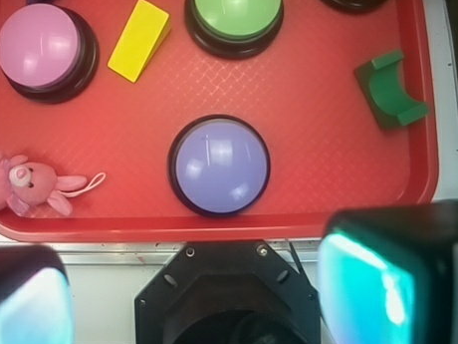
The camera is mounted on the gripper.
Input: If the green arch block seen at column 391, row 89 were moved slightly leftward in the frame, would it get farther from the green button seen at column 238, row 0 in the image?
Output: No.
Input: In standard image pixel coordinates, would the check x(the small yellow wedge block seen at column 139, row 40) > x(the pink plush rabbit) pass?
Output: Yes.
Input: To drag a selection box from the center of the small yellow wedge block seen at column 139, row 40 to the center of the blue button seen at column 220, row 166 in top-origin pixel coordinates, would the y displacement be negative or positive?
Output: Positive.
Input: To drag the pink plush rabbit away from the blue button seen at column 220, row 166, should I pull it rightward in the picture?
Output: No.
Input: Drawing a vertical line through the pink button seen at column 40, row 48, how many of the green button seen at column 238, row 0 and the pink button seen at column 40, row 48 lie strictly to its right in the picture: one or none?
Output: One.
